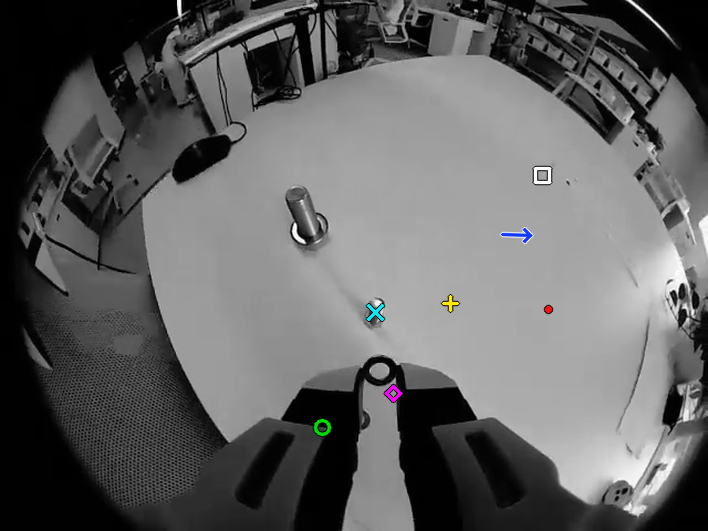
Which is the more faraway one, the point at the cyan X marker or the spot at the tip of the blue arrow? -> The spot at the tip of the blue arrow.
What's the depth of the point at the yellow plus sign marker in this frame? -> 207 millimeters.
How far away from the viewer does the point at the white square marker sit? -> 284 millimeters.
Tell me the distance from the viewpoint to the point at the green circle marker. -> 62 millimeters.
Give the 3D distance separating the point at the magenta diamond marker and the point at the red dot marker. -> 198 millimeters.
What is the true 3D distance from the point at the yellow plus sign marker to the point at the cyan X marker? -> 95 millimeters.
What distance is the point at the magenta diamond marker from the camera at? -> 176 millimeters.
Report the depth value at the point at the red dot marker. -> 203 millimeters.
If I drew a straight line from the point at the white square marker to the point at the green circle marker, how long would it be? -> 428 millimeters.
